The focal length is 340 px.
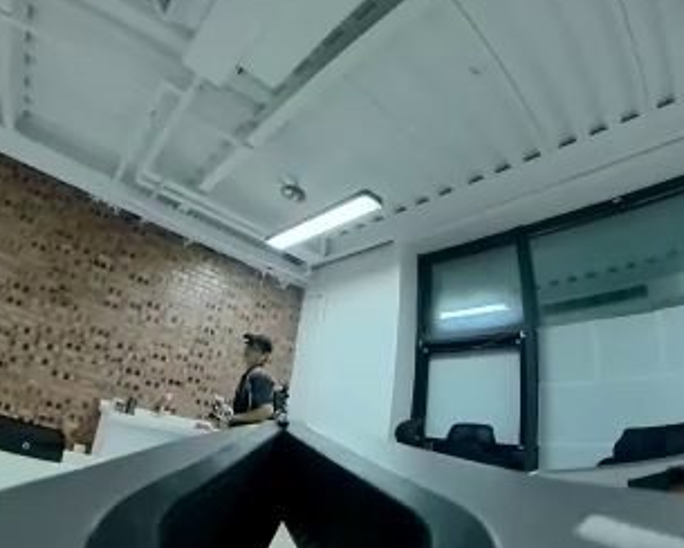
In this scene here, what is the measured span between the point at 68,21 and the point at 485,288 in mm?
3471

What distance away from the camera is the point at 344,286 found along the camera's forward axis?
337.6 cm

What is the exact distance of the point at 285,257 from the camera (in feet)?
12.060

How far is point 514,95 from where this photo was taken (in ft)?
5.851

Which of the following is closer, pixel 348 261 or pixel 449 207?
pixel 449 207

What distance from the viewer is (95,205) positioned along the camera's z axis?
2317mm

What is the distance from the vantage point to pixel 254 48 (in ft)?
4.339

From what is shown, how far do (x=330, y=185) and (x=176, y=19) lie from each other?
1.729 meters

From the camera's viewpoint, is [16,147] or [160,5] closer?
[160,5]

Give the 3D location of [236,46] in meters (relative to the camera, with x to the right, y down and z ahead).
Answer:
(-0.444, -1.046, 1.306)

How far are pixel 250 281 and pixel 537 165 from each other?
2698 millimetres

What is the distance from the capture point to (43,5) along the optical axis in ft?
3.814

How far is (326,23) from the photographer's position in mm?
1239

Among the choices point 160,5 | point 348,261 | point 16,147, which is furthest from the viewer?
point 348,261

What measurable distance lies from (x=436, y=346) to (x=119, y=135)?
10.264 ft

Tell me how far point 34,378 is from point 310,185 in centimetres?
264.3

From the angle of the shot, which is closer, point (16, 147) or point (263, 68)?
point (263, 68)

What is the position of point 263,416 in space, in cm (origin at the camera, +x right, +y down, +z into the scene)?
(-45.5, 87.3, 192.7)

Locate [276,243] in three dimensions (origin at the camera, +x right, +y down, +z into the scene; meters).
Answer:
(-0.555, -0.263, 2.858)

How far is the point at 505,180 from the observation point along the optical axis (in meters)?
2.403

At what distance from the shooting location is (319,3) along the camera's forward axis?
1156 millimetres

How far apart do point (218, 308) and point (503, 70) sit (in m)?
2.857

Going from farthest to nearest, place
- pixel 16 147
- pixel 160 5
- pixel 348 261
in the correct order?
pixel 348 261 → pixel 16 147 → pixel 160 5
